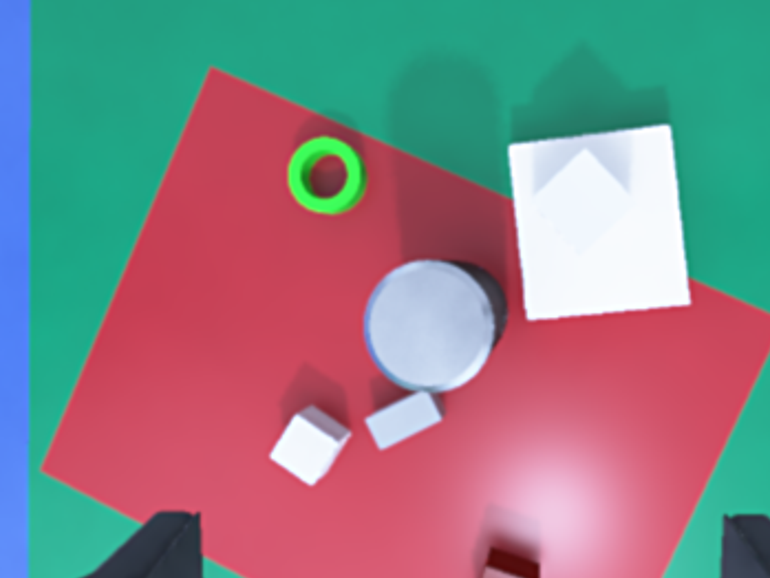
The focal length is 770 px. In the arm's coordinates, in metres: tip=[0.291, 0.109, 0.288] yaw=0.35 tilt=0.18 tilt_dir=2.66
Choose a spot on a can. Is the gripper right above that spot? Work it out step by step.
Can: pixel (435, 323)
Where the gripper would land: (531, 340)
Offset right in the picture ≈ -0.044 m
Offset up in the picture ≈ 0.020 m
Picture right, in the arm's axes = (cos(yaw), sin(yaw)) = (cos(0.35), sin(0.35)) = (0.939, 0.343)
Picture up, in the arm's axes = (-sin(yaw), cos(yaw)) = (-0.343, 0.939)
Move = offset right × picture right + offset up × picture up = -0.044 × (0.939, 0.343) + 0.020 × (-0.343, 0.939) = (-0.048, 0.004) m
Goal = tip + move = (0.291, 0.109) + (-0.048, 0.004) = (0.243, 0.113) m
Distance to move = √((-0.048)² + 0.004²) = 0.048 m
Lined up (within 0.02 m)? 0.048 ≥ 0.02, so no
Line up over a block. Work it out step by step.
Block: pixel (404, 418)
Where the gripper would land: (531, 340)
Offset right in the picture ≈ -0.078 m
Offset up in the picture ≈ -0.047 m
Picture right, in the arm's axes = (cos(yaw), sin(yaw)) = (cos(0.35), sin(0.35)) = (0.939, 0.343)
Picture up, in the arm's axes = (-sin(yaw), cos(yaw)) = (-0.343, 0.939)
Move = offset right × picture right + offset up × picture up = -0.078 × (0.939, 0.343) + (-0.047) × (-0.343, 0.939) = (-0.057, -0.071) m
Goal = tip + move = (0.291, 0.109) + (-0.057, -0.071) = (0.234, 0.038) m
Distance to move = √((-0.057)² + (-0.071)²) = 0.091 m
Lined up already (within 0.02 m)? 0.091 ≥ 0.02, so no
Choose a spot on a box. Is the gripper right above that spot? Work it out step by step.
Box: pixel (623, 254)
Where the gripper would land: (531, 340)
Offset right in the picture ≈ 0.055 m
Offset up in the picture ≈ 0.055 m
Picture right, in the arm's axes = (cos(yaw), sin(yaw)) = (cos(0.35), sin(0.35)) = (0.939, 0.343)
Picture up, in the arm's axes = (-sin(yaw), cos(yaw)) = (-0.343, 0.939)
Move = offset right × picture right + offset up × picture up = 0.055 × (0.939, 0.343) + 0.055 × (-0.343, 0.939) = (0.033, 0.071) m
Goal = tip + move = (0.291, 0.109) + (0.033, 0.071) = (0.324, 0.180) m
Distance to move = √(0.033² + 0.071²) = 0.078 m
Lined up (within 0.02 m)? 0.078 ≥ 0.02, so no
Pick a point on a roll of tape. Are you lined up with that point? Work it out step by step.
Roll of tape: pixel (305, 166)
Where the gripper would land: (531, 340)
Offset right in the picture ≈ -0.147 m
Offset up in the picture ≈ 0.112 m
Picture right, in the arm's axes = (cos(yaw), sin(yaw)) = (cos(0.35), sin(0.35)) = (0.939, 0.343)
Picture up, in the arm's axes = (-sin(yaw), cos(yaw)) = (-0.343, 0.939)
Move = offset right × picture right + offset up × picture up = -0.147 × (0.939, 0.343) + 0.112 × (-0.343, 0.939) = (-0.176, 0.055) m
Goal = tip + move = (0.291, 0.109) + (-0.176, 0.055) = (0.115, 0.164) m
Distance to move = √((-0.176)² + 0.055²) = 0.184 m
Lined up (within 0.02 m)? 0.184 ≥ 0.02, so no
